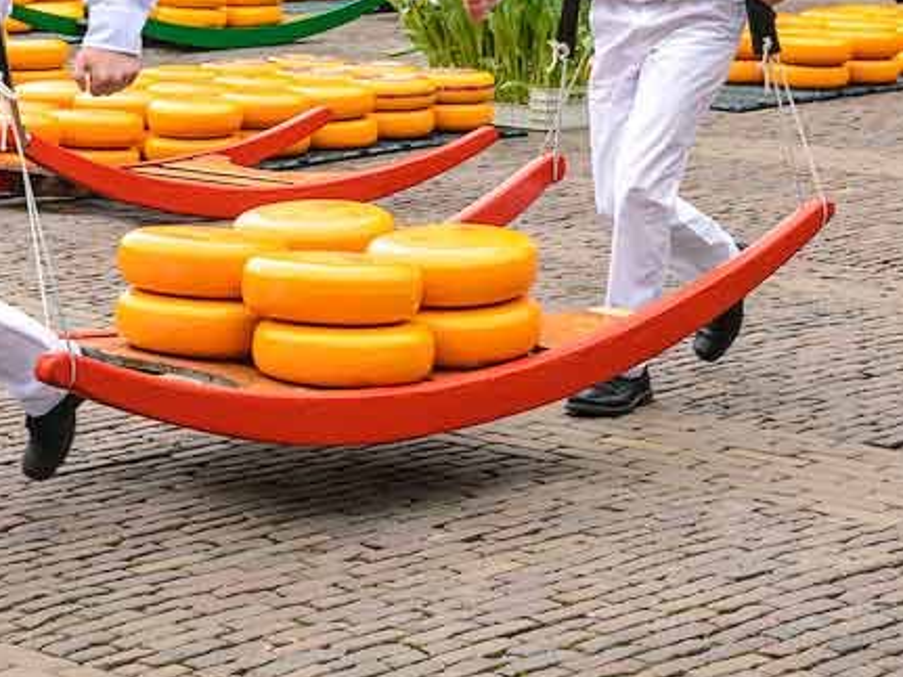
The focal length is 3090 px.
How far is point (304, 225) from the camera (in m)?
7.703
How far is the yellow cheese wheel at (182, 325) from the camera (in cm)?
744.9
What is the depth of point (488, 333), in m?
7.477
